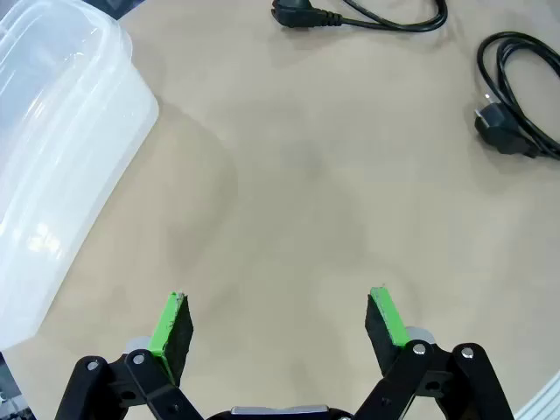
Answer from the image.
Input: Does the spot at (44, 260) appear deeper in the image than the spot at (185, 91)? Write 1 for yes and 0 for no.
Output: 0
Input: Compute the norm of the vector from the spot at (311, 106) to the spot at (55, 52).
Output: 28.6 cm
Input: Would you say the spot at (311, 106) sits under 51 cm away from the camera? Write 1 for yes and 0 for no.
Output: 1
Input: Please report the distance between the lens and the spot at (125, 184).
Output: 26.8 cm
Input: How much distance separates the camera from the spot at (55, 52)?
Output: 25.2 cm
